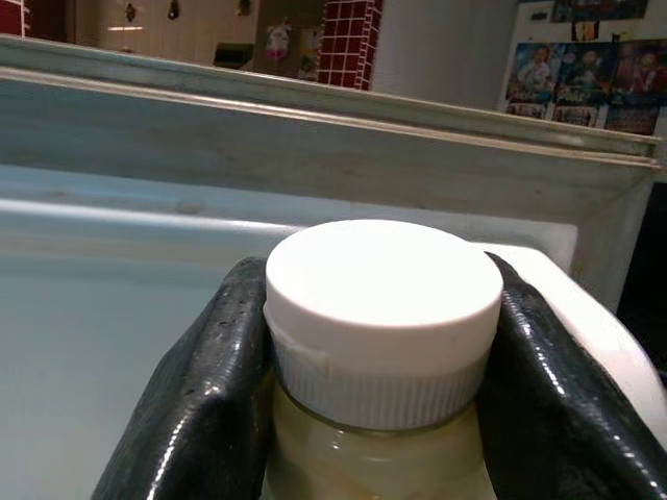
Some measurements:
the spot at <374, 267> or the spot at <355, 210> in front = The spot at <374, 267>
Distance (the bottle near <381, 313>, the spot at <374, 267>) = 12 millimeters
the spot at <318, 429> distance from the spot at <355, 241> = 33 millimeters
